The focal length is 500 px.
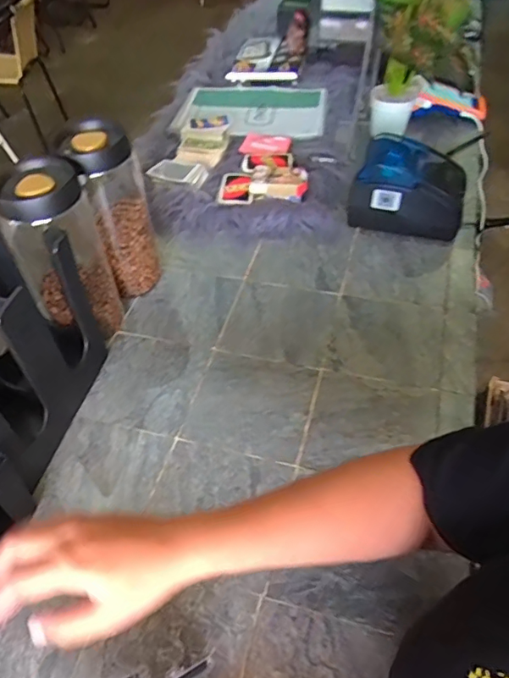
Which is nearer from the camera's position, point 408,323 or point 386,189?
point 408,323

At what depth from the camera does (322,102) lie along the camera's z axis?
118.9cm

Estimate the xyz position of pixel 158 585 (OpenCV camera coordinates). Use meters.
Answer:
(-0.065, 0.167, 0.325)

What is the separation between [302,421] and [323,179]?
1.720 ft

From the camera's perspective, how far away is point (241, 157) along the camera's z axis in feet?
3.321

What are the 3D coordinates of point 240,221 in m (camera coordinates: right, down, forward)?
(-0.024, -0.197, 0.872)

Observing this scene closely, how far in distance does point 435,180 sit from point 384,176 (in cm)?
11.9

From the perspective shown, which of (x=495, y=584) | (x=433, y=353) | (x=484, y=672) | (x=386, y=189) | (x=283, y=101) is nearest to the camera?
(x=484, y=672)

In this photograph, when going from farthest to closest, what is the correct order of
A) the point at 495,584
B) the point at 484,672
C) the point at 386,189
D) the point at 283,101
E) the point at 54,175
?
1. the point at 283,101
2. the point at 386,189
3. the point at 54,175
4. the point at 495,584
5. the point at 484,672

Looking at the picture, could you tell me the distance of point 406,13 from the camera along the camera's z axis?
908mm

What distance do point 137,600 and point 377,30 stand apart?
3.178 ft

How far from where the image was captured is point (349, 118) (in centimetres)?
113.3

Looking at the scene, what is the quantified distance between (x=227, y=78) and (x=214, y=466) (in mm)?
1046

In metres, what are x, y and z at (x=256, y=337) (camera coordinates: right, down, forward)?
(0.002, -0.001, 0.713)

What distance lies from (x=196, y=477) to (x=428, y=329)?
380mm

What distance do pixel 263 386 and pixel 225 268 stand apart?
24.6 cm

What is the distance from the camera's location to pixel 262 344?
0.702m

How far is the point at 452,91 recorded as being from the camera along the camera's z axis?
108.9cm

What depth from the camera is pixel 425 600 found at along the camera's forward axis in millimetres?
467

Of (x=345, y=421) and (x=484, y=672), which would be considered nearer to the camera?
(x=484, y=672)

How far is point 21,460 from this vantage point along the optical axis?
50.7 cm

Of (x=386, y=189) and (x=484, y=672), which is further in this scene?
(x=386, y=189)

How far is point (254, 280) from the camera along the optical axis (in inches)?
31.55
